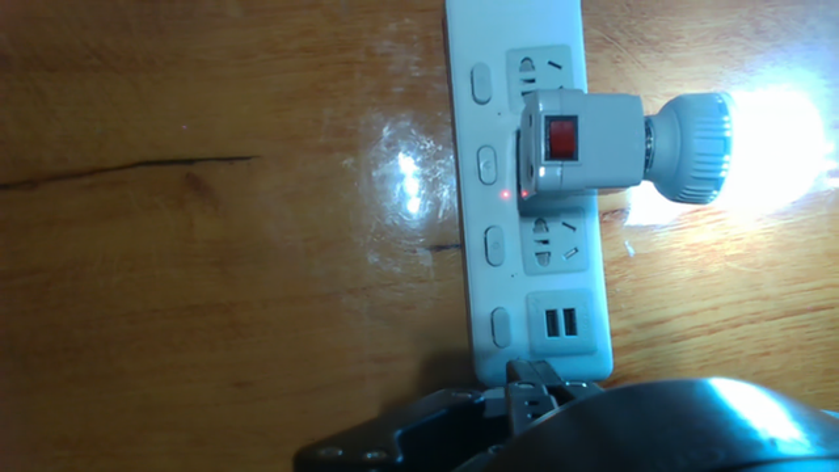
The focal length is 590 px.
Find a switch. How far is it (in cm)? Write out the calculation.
Location: (488, 165)
Edges: (487, 146), (487, 184)
Apparent size = 184 - 146 = 38 px
Physical size ≈ 2.0 cm
Distance = focal length · physical size / apparent size = 590 · 2.0 / 38 = 31.1 cm
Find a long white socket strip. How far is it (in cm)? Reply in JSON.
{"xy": [538, 302], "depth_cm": 30.4}
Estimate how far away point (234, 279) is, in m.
0.34
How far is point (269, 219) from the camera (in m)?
0.34
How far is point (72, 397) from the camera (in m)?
0.33
